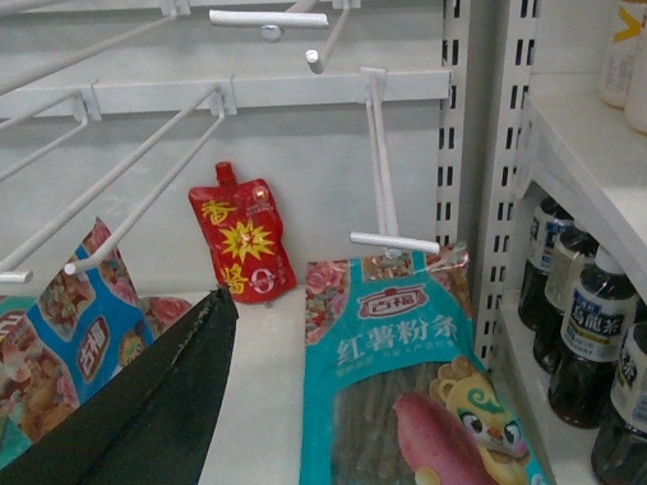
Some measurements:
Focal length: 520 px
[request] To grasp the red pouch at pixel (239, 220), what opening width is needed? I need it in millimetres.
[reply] 87 millimetres
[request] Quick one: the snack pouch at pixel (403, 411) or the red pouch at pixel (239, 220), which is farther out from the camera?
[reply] the red pouch
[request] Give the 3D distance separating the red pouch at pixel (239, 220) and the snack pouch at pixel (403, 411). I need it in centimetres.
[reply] 28.5 centimetres
